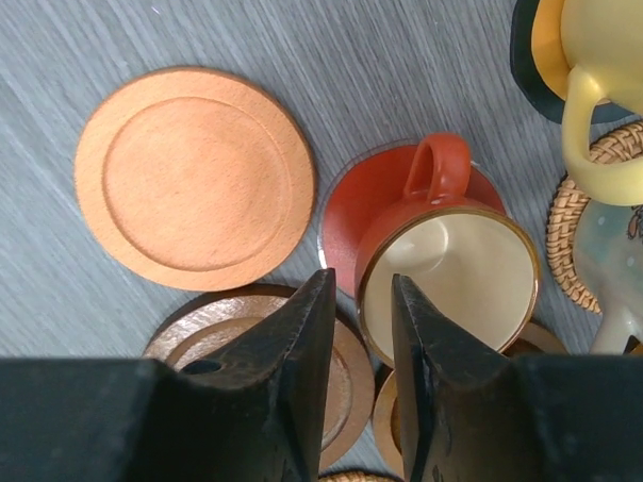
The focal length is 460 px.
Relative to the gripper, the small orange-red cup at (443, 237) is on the right.
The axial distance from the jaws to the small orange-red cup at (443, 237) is 34 mm.
